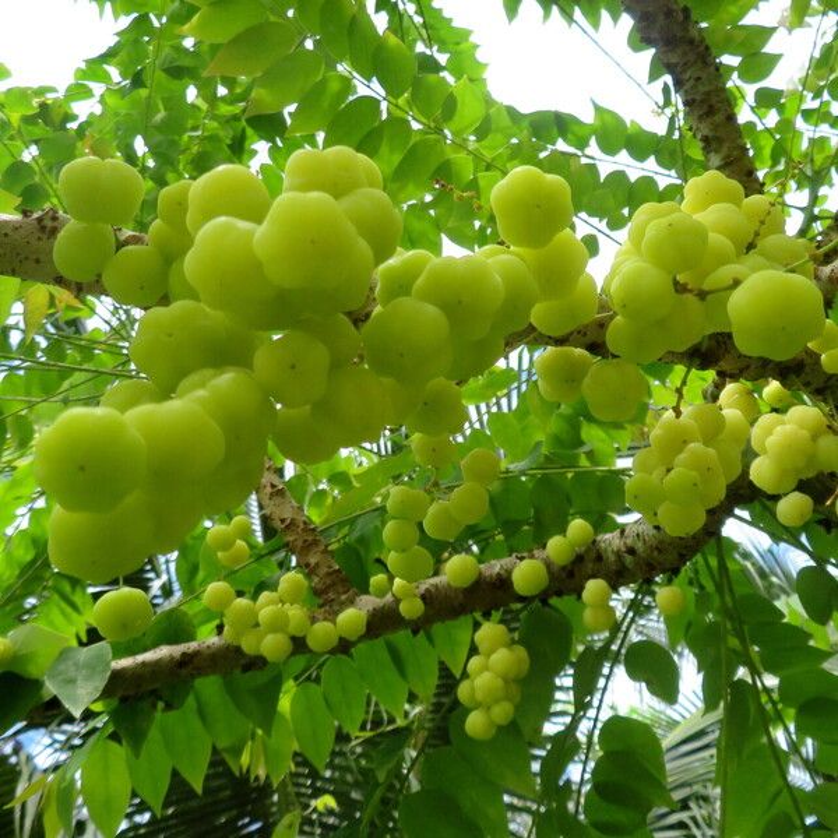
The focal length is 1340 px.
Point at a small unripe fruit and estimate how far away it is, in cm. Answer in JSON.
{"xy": [123, 613], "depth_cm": 38.8}
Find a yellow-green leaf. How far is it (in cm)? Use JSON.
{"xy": [253, 49], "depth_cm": 47.3}
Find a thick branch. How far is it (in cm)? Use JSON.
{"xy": [449, 601], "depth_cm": 49.6}
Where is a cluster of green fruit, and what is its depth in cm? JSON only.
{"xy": [148, 467], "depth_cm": 27.7}
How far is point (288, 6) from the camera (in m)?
0.481
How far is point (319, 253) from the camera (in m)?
0.290
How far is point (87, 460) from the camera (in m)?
0.267
